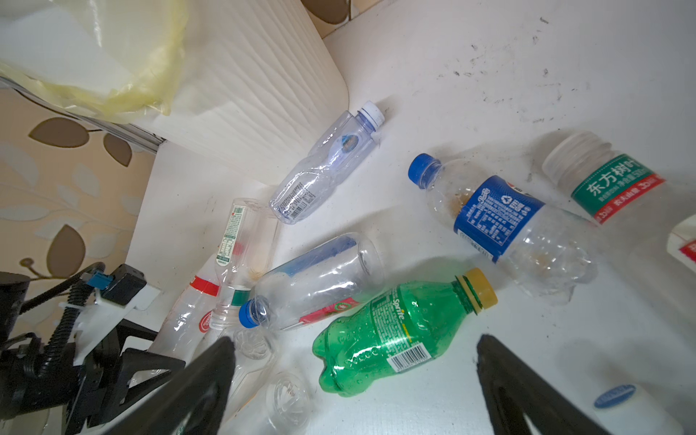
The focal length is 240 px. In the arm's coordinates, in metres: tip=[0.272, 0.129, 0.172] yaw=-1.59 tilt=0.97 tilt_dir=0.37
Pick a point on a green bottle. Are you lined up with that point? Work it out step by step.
Green bottle: at (399, 328)
Going straight down, the gripper lands at: (425, 339)
Gap right in the image ~ -0.019 m
Gap up in the image ~ 0.007 m
Image right, in the arm's axes = (cos(yaw), sin(yaw)) = (cos(-1.59), sin(-1.59)) = (-0.019, -1.000)
Image up, in the arm's axes = (-sin(yaw), cos(yaw)) = (1.000, -0.019)
Move = gap right * image right + gap up * image up = -0.019 * (-0.019, -1.000) + 0.007 * (1.000, -0.019) = (0.007, 0.019) m
New position = tip + move = (0.272, 0.129) + (0.007, 0.019) = (0.279, 0.148) m
Length of the move = sqrt(0.007**2 + 0.019**2) = 0.02025 m
Lined up (within 0.02 m)? 0.02025 >= 0.02, so no
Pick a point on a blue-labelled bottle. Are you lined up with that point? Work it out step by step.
Blue-labelled bottle: at (496, 214)
Going straight down, the gripper lands at: (425, 339)
Gap right in the image ~ 0.062 m
Gap up in the image ~ 0.081 m
Image right, in the arm's axes = (cos(yaw), sin(yaw)) = (cos(-1.59), sin(-1.59)) = (-0.019, -1.000)
Image up, in the arm's axes = (-sin(yaw), cos(yaw)) = (1.000, -0.019)
Move = gap right * image right + gap up * image up = 0.062 * (-0.019, -1.000) + 0.081 * (1.000, -0.019) = (0.080, -0.064) m
New position = tip + move = (0.272, 0.129) + (0.080, -0.064) = (0.352, 0.065) m
Length of the move = sqrt(0.080**2 + (-0.064)**2) = 0.102 m
Lined up (within 0.02 m)? 0.102 >= 0.02, so no
